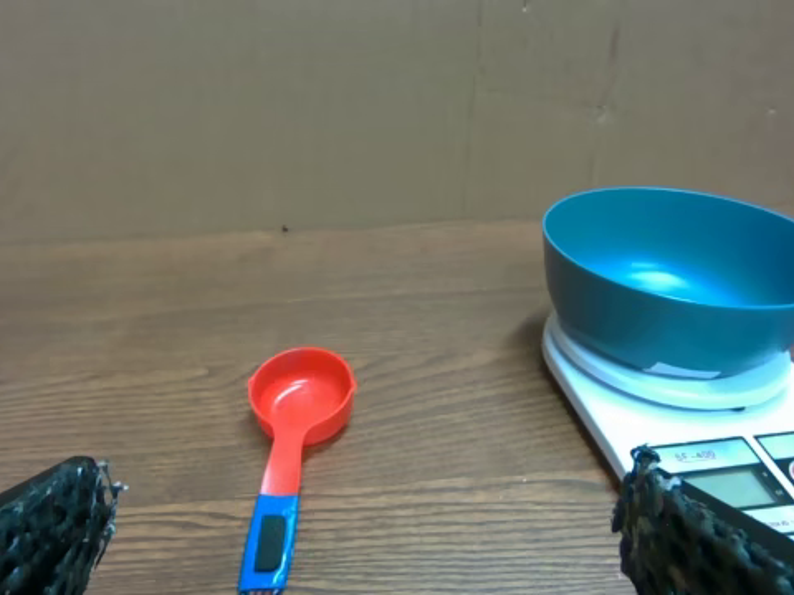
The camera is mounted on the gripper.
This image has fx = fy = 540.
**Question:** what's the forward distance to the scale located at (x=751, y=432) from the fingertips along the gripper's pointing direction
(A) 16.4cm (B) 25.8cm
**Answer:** A

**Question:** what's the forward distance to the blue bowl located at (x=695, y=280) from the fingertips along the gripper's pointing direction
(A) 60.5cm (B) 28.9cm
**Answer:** B

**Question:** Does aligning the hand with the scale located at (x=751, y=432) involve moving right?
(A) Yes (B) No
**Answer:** A

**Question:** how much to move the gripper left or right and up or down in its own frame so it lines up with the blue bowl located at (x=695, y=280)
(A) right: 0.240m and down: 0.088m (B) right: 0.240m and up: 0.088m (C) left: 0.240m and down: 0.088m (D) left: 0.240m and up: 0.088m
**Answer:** A

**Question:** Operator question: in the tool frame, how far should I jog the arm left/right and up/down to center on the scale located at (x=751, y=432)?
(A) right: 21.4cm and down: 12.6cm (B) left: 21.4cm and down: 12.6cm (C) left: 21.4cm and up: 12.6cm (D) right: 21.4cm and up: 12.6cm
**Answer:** A

